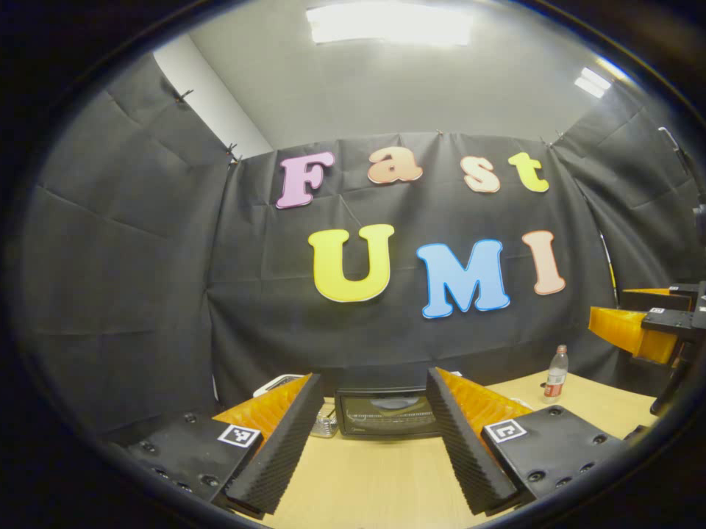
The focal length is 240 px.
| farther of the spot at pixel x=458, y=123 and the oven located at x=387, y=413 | The spot at pixel x=458, y=123. |
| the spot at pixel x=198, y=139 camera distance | 938 millimeters. |
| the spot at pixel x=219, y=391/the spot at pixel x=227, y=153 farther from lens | The spot at pixel x=227, y=153. |
